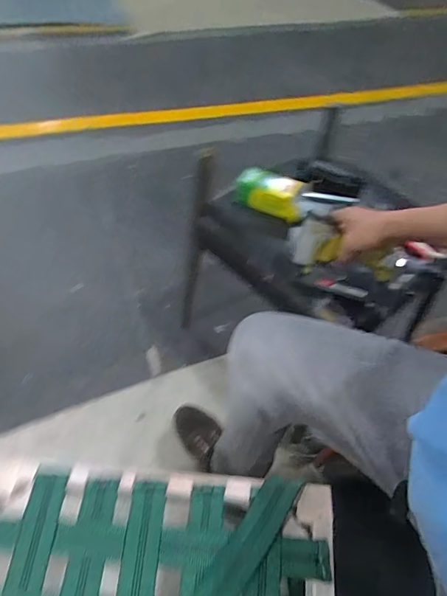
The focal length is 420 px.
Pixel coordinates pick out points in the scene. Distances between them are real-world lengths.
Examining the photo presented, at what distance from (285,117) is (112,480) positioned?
211.6cm

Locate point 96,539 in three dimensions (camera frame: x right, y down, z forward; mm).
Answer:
(-159, 302, 520)

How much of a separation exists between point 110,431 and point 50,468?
483 mm

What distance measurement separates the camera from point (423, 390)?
52.1cm

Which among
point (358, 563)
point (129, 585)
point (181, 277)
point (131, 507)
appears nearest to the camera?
point (129, 585)

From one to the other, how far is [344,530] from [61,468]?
654 mm

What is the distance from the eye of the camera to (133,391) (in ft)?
3.62

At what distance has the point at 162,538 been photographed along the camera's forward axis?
1.726 ft

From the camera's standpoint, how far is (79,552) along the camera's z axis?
511 millimetres

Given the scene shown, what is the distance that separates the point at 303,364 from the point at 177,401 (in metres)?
0.59

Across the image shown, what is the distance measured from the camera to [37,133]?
6.241ft

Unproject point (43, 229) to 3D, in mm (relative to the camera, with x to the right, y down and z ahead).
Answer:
(-646, -245, 1497)

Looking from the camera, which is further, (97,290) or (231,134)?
(231,134)

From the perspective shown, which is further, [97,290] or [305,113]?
[305,113]

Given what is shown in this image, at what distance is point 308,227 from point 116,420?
2.270 feet

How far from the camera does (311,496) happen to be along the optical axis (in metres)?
0.57

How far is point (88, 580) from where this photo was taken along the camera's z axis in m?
0.49

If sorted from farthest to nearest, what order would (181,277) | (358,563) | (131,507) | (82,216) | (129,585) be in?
(82,216), (181,277), (358,563), (131,507), (129,585)

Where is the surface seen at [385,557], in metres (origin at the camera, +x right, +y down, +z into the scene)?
(0.339, 0.542, 0.871)

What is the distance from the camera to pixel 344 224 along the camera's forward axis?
695 millimetres

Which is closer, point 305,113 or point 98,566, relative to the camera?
point 98,566

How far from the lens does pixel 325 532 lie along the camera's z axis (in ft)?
1.76

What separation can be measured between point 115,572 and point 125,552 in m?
0.02
